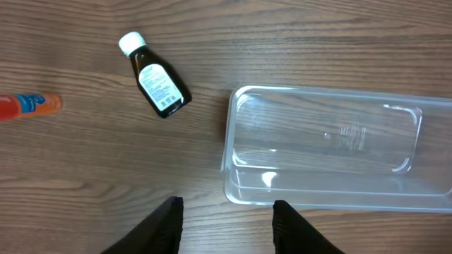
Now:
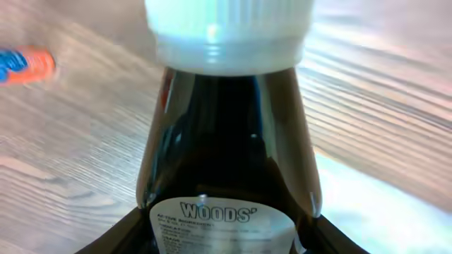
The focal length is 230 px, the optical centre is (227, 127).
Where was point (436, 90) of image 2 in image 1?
[308, 22]
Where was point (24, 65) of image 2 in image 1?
[43, 101]
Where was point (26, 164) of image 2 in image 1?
[60, 180]
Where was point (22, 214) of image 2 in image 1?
[67, 224]
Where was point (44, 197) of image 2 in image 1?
[79, 203]
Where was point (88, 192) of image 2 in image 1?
[109, 186]
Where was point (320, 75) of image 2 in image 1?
[229, 41]
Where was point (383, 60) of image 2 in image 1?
[264, 16]
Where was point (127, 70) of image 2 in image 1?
[107, 86]
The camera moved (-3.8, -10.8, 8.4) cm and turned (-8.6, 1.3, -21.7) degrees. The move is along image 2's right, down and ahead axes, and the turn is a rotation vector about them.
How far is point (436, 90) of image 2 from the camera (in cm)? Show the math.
In image 1: (308, 22)
Lens distortion: small
Without the rotation = (308, 22) rotated by (8.6, -1.3, 21.7) degrees = (350, 19)
Parallax in x = 350 − 436 = -86 px
Pixels from centre = 350 − 227 = 123 px
Depth = (focal length × move right − pixels from centre × move ahead) / parallax = (230 × (-3.8) − 123 × 8.4) / (-86) = (-874 − 1033.2) / (-86) = -1907.2 / (-86) = 22.2 cm
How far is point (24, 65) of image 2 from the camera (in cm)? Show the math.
In image 1: (43, 101)
Lens distortion: small
Without the rotation = (43, 101) rotated by (8.6, -1.3, 21.7) degrees = (55, -8)
Parallax in y = -8 − 65 = -73 px
Pixels from centre = -8 − 127 = -135 px
Depth = (focal length × move down − pixels from centre × move ahead) / parallax = (230 × (-10.8) − (-135) × 8.4) / (-73) = (-2484 − (-1134)) / (-73) = -1350 / (-73) = 18.5 cm
